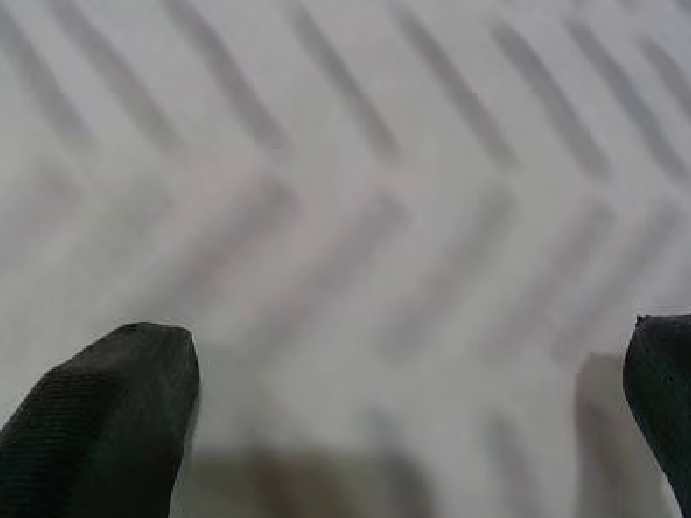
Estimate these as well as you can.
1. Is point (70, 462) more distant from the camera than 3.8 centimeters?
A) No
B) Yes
B
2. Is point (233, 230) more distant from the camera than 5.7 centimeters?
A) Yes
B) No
A
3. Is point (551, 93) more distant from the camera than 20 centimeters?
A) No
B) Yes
A
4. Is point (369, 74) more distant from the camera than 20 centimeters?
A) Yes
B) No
B
